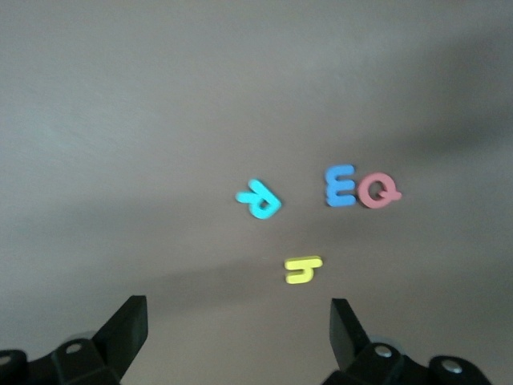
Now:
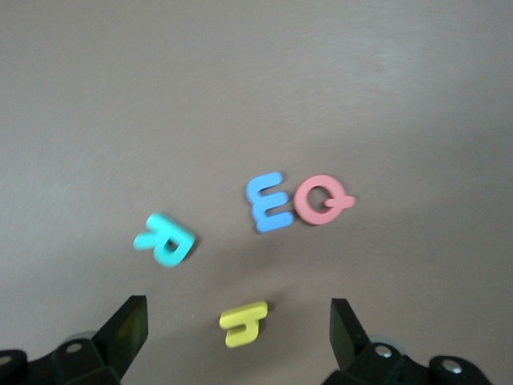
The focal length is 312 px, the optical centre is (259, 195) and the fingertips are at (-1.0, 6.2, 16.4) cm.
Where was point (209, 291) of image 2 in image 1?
[283, 241]
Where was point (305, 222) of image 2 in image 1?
[363, 205]
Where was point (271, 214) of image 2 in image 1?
[340, 194]
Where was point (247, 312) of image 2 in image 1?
[306, 261]
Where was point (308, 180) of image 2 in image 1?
[371, 175]
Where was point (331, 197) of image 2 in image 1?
[385, 190]
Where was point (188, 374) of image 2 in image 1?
[254, 297]
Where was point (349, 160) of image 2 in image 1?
[403, 165]
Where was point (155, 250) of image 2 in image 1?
[251, 205]
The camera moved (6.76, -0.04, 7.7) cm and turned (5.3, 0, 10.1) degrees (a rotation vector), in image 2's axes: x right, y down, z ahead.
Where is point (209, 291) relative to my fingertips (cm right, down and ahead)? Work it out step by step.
Match in image 1: (283, 241)
Lens distortion: small
Without the rotation = (283, 241) rotated by (-5.3, 0, -10.1) degrees = (294, 266)
Parallax in x = 294 - 209 = 85 px
Pixels from centre = 294 - 259 = 35 px
Depth = (focal length * move right - pixels from centre * move ahead) / parallax = (312 * 6.76 - 35 * 7.7) / 85 = (2109.12 - 269.5) / 85 = 1839.62 / 85 = 21.6 cm
Right of the camera = (x - centre x) * depth / focal length = (209 - 259) * 21.6 / 312 = -3.5 cm
Down from the camera = (y - centre y) * depth / focal length = (291 - 195) * 21.6 / 312 = 6.6 cm
From the fingertips = (right, down, depth) - fingertips = (-3.5, 6.6, 21.6) - (-1.0, 6.2, 16.4) = (-2.5, 0.4, 5.2) cm
Between the fingers? no
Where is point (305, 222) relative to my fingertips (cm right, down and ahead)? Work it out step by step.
Match in image 1: (363, 205)
Lens distortion: small
Without the rotation = (363, 205) rotated by (-5.3, 0, -10.1) degrees = (366, 215)
Parallax in x = 366 - 305 = 61 px
Pixels from centre = 366 - 259 = 107 px
Depth = (focal length * move right - pixels from centre * move ahead) / parallax = (312 * 6.76 - 107 * 7.7) / 61 = (2109.12 - 823.9) / 61 = 1285.22 / 61 = 21.1 cm
Right of the camera = (x - centre x) * depth / focal length = (305 - 259) * 21.1 / 312 = 3.1 cm
Down from the camera = (y - centre y) * depth / focal length = (222 - 195) * 21.1 / 312 = 1.8 cm
From the fingertips = (right, down, depth) - fingertips = (3.1, 1.8, 21.1) - (-1.0, 6.2, 16.4) = (4.1, -4.4, 4.7) cm
Between the fingers? no
